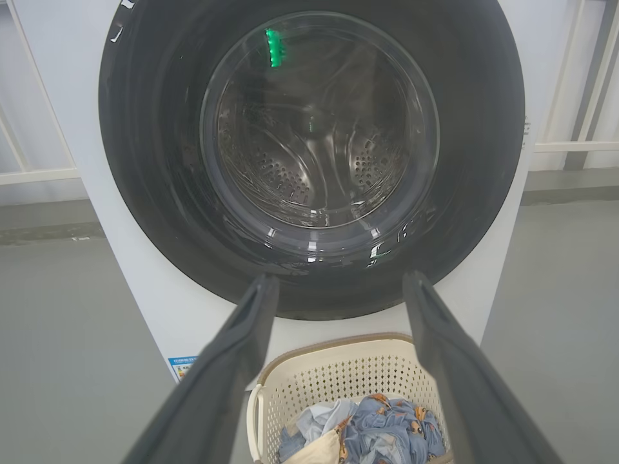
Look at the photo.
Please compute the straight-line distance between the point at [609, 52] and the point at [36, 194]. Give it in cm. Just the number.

219.0

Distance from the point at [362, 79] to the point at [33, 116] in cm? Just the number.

118.2

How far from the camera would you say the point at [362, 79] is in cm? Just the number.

38.0

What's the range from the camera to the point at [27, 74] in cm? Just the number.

100.7

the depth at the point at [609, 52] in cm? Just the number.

99.5

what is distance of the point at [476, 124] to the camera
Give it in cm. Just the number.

34.6

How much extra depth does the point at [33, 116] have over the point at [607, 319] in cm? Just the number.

41.2

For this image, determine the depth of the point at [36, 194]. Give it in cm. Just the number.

127.0

